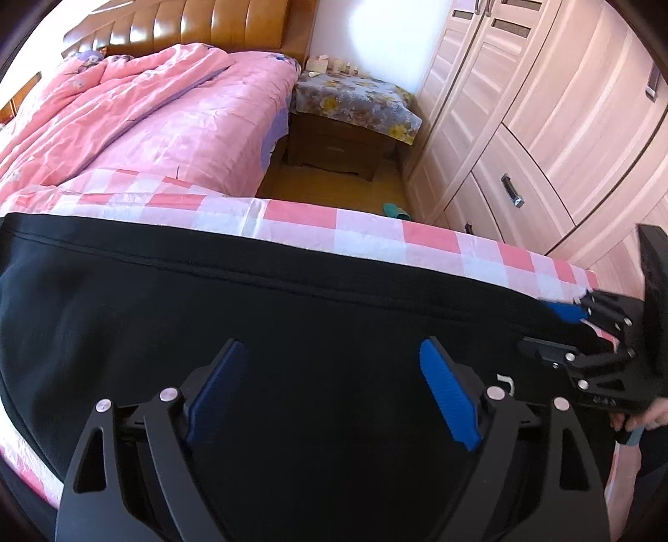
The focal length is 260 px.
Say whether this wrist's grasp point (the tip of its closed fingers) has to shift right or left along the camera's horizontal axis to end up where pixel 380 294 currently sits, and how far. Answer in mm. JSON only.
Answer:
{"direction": "right", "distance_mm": 31}

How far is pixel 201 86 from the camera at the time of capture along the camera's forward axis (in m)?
0.56

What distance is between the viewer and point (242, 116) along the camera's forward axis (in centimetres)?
51.4

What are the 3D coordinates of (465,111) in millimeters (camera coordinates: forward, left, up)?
(687, -468, 577)

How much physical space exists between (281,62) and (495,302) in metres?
1.07

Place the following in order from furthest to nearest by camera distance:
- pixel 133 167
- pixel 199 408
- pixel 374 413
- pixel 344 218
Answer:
pixel 133 167 → pixel 344 218 → pixel 374 413 → pixel 199 408

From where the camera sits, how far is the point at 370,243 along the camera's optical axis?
0.20 m

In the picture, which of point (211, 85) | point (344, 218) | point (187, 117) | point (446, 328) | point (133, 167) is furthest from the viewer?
point (211, 85)

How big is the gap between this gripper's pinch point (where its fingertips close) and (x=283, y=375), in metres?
0.03

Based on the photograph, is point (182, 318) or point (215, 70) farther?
point (215, 70)

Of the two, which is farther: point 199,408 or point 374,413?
point 374,413

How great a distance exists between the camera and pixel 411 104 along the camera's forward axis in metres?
1.14

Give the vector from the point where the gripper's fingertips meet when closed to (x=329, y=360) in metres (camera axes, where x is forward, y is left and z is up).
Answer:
(0.010, 0.002, -0.014)

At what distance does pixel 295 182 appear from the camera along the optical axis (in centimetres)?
113.6

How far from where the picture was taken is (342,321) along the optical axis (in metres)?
0.15

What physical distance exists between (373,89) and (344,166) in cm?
42.6

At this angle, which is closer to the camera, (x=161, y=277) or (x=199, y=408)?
(x=199, y=408)

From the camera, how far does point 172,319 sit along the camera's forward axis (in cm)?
13.6

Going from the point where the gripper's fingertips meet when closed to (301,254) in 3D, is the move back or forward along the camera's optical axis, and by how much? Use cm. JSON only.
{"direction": "forward", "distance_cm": 3.9}

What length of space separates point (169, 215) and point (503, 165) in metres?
0.73

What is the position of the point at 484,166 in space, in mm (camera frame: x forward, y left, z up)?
(619, -447, 320)

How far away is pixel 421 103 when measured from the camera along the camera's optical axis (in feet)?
3.41

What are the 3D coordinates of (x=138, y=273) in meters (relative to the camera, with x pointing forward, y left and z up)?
(0.145, 0.138, 0.001)

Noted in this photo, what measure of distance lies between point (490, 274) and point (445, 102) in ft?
3.25

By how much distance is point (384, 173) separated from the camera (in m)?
1.32

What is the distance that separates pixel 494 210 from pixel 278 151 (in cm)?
81.8

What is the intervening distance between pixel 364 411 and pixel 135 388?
0.14 meters
